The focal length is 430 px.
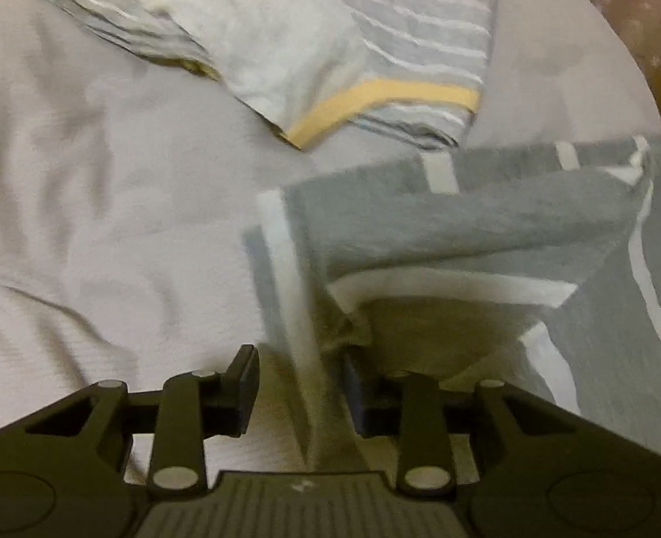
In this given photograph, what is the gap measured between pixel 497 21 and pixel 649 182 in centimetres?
13.4

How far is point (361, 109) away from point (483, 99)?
67mm

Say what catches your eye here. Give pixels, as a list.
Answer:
- yellow band (416,91)

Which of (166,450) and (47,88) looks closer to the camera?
(166,450)

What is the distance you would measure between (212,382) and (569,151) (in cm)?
19.7

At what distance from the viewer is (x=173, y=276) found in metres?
0.178

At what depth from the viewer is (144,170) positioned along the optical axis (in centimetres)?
19.1

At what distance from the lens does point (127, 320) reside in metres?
0.171

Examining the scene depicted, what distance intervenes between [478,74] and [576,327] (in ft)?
0.446

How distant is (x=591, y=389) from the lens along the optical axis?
16.7 centimetres

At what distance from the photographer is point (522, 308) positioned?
168mm

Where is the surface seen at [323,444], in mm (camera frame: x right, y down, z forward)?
(-2, 68, 157)

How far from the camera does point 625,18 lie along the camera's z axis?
2.042 ft

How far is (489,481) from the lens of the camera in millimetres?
58

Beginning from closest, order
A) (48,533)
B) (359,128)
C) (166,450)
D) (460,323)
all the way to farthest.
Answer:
(48,533) < (166,450) < (460,323) < (359,128)

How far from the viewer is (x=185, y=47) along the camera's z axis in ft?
0.635

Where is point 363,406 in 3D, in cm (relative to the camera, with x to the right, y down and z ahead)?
(0.8, 3.3, 9.9)

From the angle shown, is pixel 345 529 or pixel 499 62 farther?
pixel 499 62
